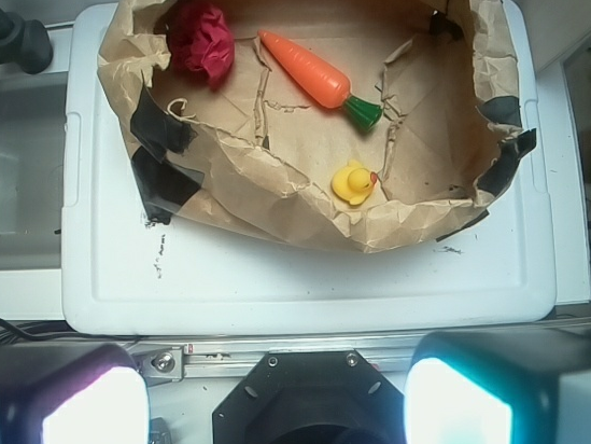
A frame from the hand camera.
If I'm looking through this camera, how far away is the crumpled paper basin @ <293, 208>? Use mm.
About 186 millimeters from the camera.
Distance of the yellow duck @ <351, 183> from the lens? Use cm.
Depth: 28.8 centimeters.
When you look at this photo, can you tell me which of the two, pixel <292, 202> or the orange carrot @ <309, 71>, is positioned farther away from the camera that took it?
That would be the orange carrot @ <309, 71>.
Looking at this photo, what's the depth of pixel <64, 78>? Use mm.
Somewhere near 312 millimeters.
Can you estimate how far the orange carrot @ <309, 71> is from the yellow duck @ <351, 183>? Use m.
It's about 0.098 meters.
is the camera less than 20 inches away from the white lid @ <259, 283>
Yes.
